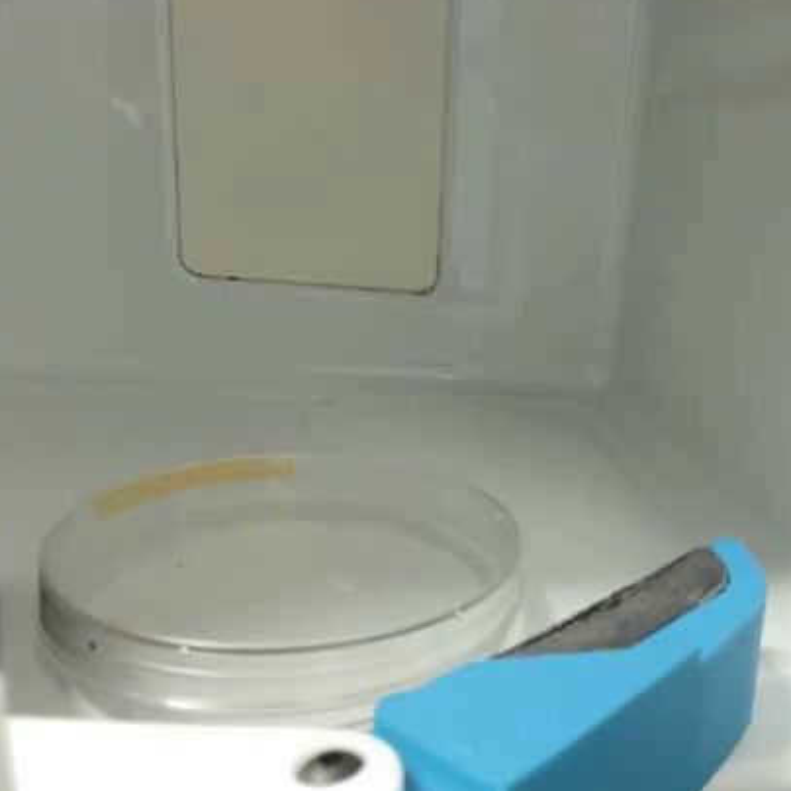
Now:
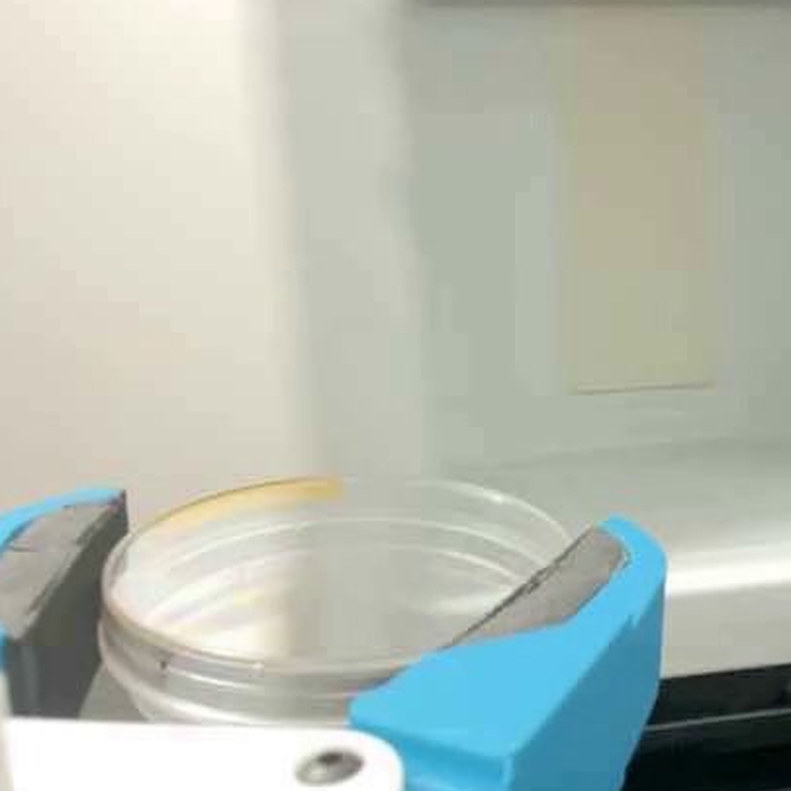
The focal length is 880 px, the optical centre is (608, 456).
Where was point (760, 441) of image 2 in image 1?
[488, 394]
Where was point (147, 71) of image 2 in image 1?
out of view
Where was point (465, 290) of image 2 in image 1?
out of view
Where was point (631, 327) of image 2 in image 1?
[298, 187]
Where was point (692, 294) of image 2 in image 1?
[402, 149]
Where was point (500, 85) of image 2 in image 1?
out of view
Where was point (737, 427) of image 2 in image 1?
[459, 367]
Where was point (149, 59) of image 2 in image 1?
out of view
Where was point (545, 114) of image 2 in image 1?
out of view
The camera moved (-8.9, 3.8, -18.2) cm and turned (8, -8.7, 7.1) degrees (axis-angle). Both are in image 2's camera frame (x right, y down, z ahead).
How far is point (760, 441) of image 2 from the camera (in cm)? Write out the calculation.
Match in image 1: (488, 394)
Lens distortion: small
With the camera's turn undone = (488, 394) rotated by (-8, 8.7, -7.1) degrees = (623, 524)
Parallax in x = 623 - 760 = -137 px
Pixels from centre = 623 - 608 = 15 px
Depth = (focal length * move right - pixels from centre * move ahead) / parallax = (880 * (-8.9) - 15 * (-18.2)) / (-137) = (-7832 - (-273)) / (-137) = -7559 / (-137) = 55.2 cm
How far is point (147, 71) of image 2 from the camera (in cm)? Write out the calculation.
Match in image 1: out of view, so can't triangulate
Depth by eye: about 55.4 cm
